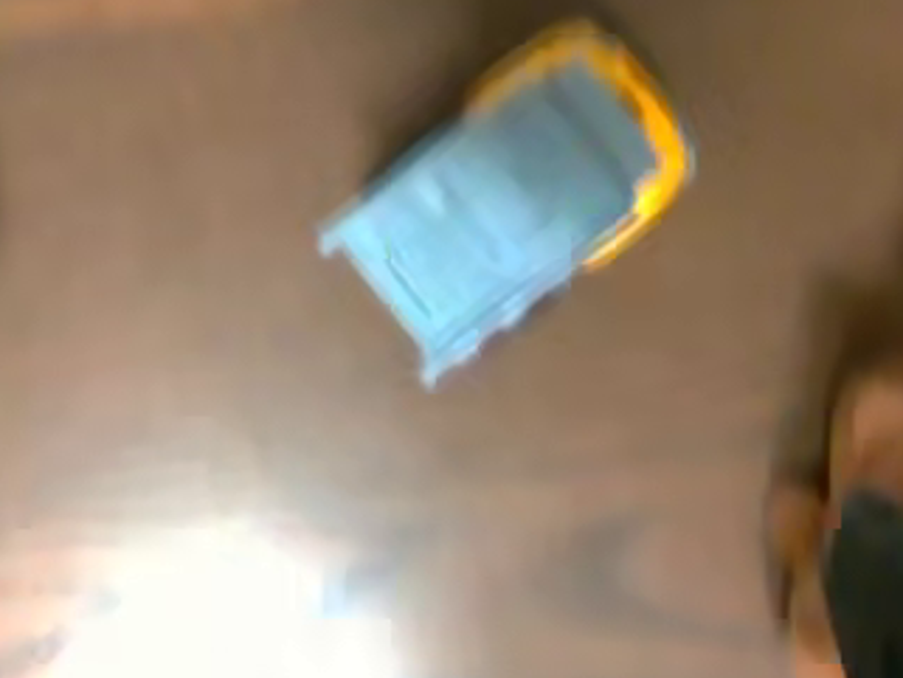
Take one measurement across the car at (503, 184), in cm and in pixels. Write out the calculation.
Physical span ~ 4.7 cm
Endpoints: (455, 122), (572, 273)
Span in the image = sqrt((572 - 455)**2 + (273 - 122)**2) = 191 px
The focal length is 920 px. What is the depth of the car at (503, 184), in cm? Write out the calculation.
Depth = focal length * physical span / span in the image = 920 * 4.7 / 191 = 22.6 cm
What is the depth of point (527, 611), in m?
0.290
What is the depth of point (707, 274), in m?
0.291
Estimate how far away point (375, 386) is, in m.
0.294
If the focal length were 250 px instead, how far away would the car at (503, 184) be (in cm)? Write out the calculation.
Depth = focal length * physical span / span in the image = 250 * 4.7 / 191 = 6.2 cm
